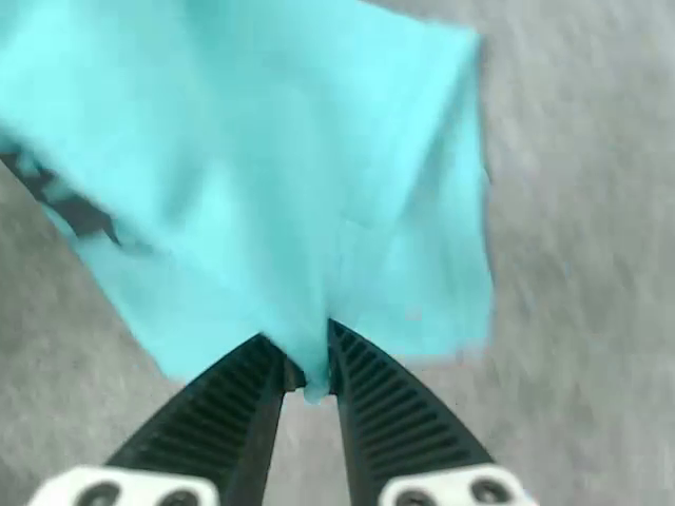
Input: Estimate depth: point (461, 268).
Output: Roughly 20.8 cm
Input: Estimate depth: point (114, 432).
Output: Roughly 24.2 cm
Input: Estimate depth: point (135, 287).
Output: Roughly 20.3 cm
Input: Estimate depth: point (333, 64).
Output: Roughly 17.6 cm
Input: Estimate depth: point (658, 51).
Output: Roughly 19.4 cm
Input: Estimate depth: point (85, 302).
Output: Roughly 21.6 cm
